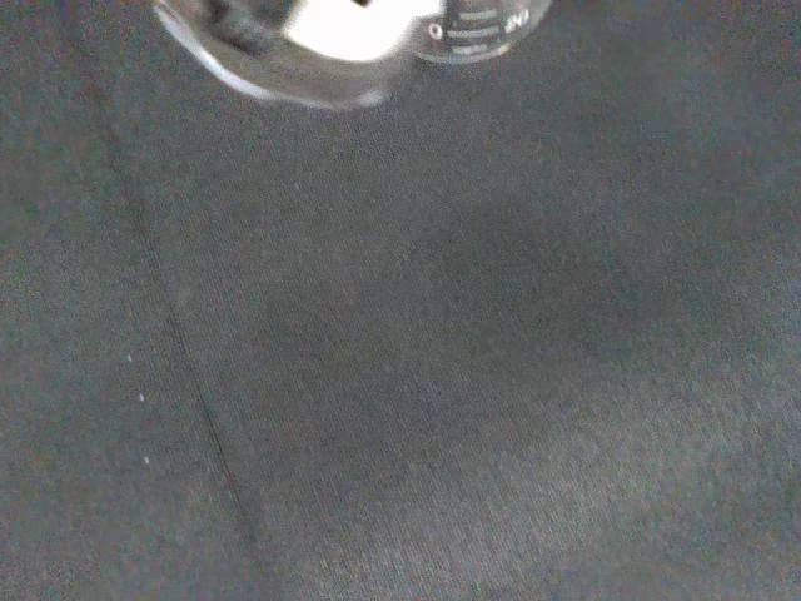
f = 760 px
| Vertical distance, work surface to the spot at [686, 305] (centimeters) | 0.0 |
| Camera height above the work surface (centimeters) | 15.9 |
